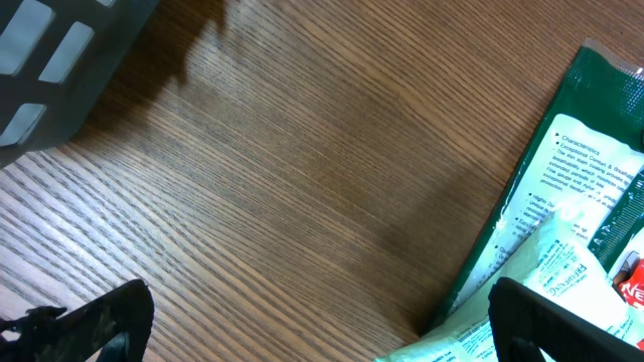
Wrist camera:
Horizontally, the green packet located at (582, 157) is offset from the gripper to the right.
In the gripper's frame, the green packet located at (582, 157) sits relative to its pointing line, up or down, at 0.8 cm up.
